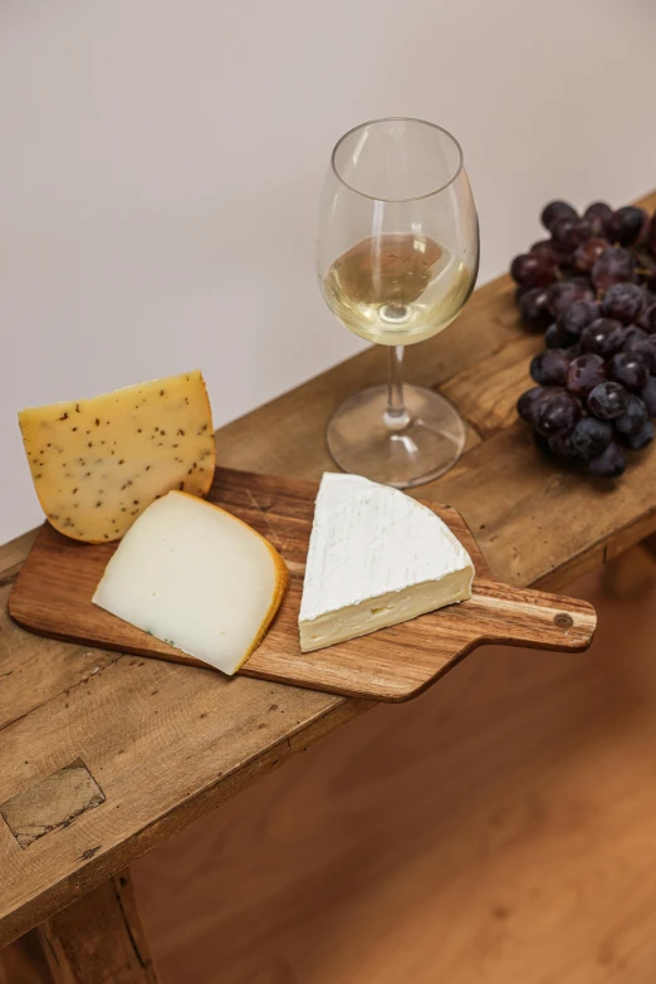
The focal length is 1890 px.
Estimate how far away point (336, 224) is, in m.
0.975
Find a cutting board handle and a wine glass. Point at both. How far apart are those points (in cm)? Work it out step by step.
Cutting board handle: pixel (530, 617), depth ≈ 96.5 cm
Wine glass: pixel (397, 287), depth ≈ 98.8 cm
Gap across the image ≈ 18.4 cm
Depth gap = 98.8 − 96.5 = 2.3 cm
Straight-line distance = √(gap across the image² + depth gap²) = √(18.4² + 2.3²) = 18.5 cm
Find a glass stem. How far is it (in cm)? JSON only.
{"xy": [396, 391], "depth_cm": 106.6}
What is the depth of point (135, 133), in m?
1.416
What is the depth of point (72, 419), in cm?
96.2
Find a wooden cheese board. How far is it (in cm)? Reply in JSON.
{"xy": [280, 650], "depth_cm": 96.4}
